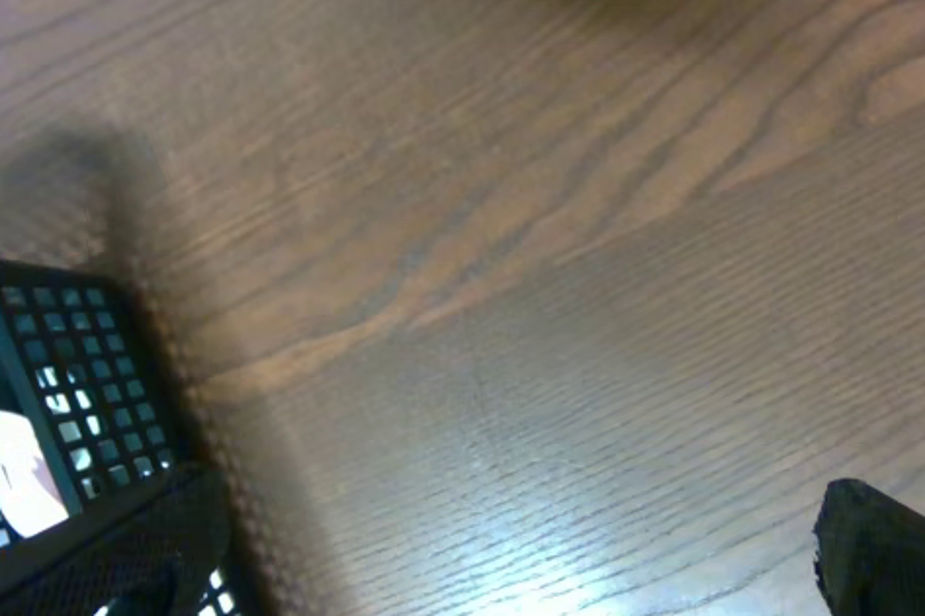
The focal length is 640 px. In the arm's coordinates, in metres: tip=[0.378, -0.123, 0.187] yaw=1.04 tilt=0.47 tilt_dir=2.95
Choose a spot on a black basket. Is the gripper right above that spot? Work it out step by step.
Black basket: pixel (20, 333)
Spot straight below the gripper: (590, 369)
Offset right in the picture ~ -0.222 m
Offset up in the picture ~ 0.017 m
Picture right, in the arm's axes = (cos(yaw), sin(yaw)) = (cos(1.04), sin(1.04)) = (0.506, 0.862)
Picture up, in the arm's axes = (-sin(yaw), cos(yaw)) = (-0.862, 0.506)
Move = offset right * picture right + offset up * picture up = -0.222 * (0.506, 0.862) + 0.017 * (-0.862, 0.506) = (-0.127, -0.183) m
Target = tip + move = (0.378, -0.123) + (-0.127, -0.183) = (0.251, -0.306) m
Distance to move = sqrt((-0.127)**2 + (-0.183)**2) = 0.223 m
Lined up (within 0.02 m)? 0.223 >= 0.02, so no
